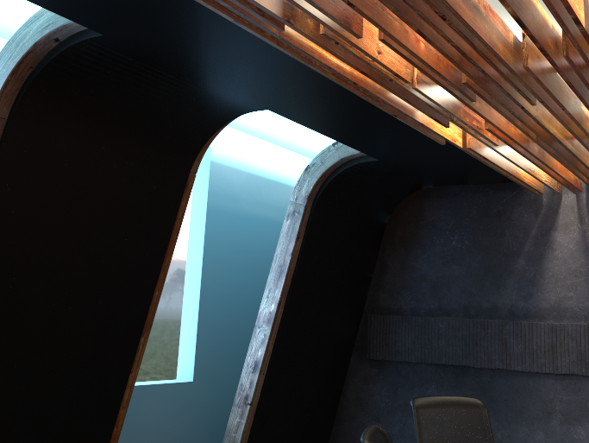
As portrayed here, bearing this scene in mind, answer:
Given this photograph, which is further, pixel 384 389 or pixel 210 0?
pixel 384 389

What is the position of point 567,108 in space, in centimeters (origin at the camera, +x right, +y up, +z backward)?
(158, 65, -433)

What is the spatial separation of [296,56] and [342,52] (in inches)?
9.0

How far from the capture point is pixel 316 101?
4.85 m

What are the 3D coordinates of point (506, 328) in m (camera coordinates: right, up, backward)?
(2.02, -1.00, -7.38)

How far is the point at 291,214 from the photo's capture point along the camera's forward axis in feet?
22.6

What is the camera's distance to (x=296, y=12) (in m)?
3.26

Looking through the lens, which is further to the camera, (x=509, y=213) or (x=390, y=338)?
(x=390, y=338)

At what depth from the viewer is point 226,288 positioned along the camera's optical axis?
777cm

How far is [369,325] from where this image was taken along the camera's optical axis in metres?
8.14

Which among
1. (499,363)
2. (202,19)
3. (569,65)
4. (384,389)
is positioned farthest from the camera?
(384,389)

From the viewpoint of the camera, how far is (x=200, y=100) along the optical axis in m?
4.87

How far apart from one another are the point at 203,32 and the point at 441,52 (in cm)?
118

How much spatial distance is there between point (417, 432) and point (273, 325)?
2.22 metres

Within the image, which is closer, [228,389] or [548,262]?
[548,262]

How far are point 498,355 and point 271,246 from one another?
264cm

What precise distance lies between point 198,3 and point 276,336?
4.11m

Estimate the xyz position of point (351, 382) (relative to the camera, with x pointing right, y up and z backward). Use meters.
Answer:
(0.60, -1.65, -8.19)

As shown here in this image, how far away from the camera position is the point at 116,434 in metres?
5.51

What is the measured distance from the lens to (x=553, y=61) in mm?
3517

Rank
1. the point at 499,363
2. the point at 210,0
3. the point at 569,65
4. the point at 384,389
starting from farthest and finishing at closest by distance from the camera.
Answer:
the point at 384,389
the point at 499,363
the point at 569,65
the point at 210,0

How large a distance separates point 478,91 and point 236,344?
458 cm

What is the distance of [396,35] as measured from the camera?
10.9 ft
